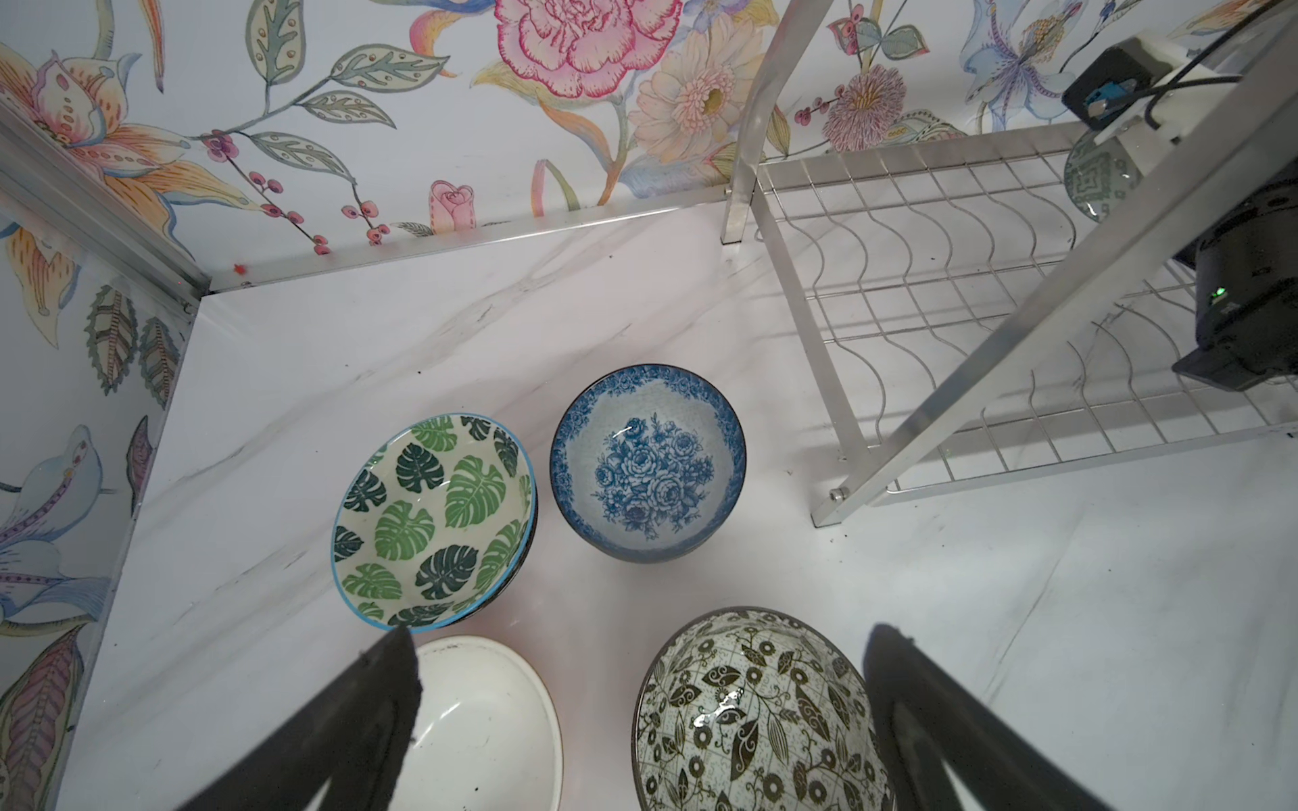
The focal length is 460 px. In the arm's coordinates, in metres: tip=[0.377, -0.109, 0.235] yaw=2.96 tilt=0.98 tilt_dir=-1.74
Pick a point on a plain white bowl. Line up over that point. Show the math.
Plain white bowl: pixel (484, 755)
Going straight down, the gripper lands at: (648, 662)
Error right in the image ~ -0.098 m
Error up in the image ~ -0.044 m
Image right, in the arm's axes = (cos(yaw), sin(yaw)) = (cos(2.96), sin(2.96)) = (-0.984, 0.181)
Image up, in the arm's axes = (-sin(yaw), cos(yaw)) = (-0.181, -0.984)
Move = error right * image right + error up * image up = -0.098 * (-0.984, 0.181) + (-0.044) * (-0.181, -0.984) = (0.104, 0.026) m
New position = tip + move = (0.377, -0.109) + (0.104, 0.026) = (0.481, -0.083) m
Length of the move = sqrt(0.104**2 + 0.026**2) = 0.107 m
Lined up already (within 0.02 m)? 0.107 >= 0.02, so no
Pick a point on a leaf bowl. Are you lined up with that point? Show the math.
Leaf bowl: pixel (435, 525)
Going straight down, the gripper lands at: (648, 662)
Error right in the image ~ -0.142 m
Error up in the image ~ 0.077 m
Image right, in the arm's axes = (cos(yaw), sin(yaw)) = (cos(2.96), sin(2.96)) = (-0.984, 0.181)
Image up, in the arm's axes = (-sin(yaw), cos(yaw)) = (-0.181, -0.984)
Move = error right * image right + error up * image up = -0.142 * (-0.984, 0.181) + 0.077 * (-0.181, -0.984) = (0.126, -0.101) m
New position = tip + move = (0.377, -0.109) + (0.126, -0.101) = (0.503, -0.210) m
Length of the move = sqrt(0.126**2 + (-0.101)**2) = 0.161 m
Lined up (within 0.02 m)? 0.161 >= 0.02, so no
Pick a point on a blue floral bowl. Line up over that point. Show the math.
Blue floral bowl: pixel (646, 451)
Going straight down, the gripper lands at: (648, 662)
Error right in the image ~ 0.000 m
Error up in the image ~ 0.121 m
Image right, in the arm's axes = (cos(yaw), sin(yaw)) = (cos(2.96), sin(2.96)) = (-0.984, 0.181)
Image up, in the arm's axes = (-sin(yaw), cos(yaw)) = (-0.181, -0.984)
Move = error right * image right + error up * image up = 0.000 * (-0.984, 0.181) + 0.121 * (-0.181, -0.984) = (-0.022, -0.119) m
New position = tip + move = (0.377, -0.109) + (-0.022, -0.119) = (0.355, -0.228) m
Length of the move = sqrt((-0.022)**2 + (-0.119)**2) = 0.121 m
Lined up already (within 0.02 m)? 0.121 >= 0.02, so no
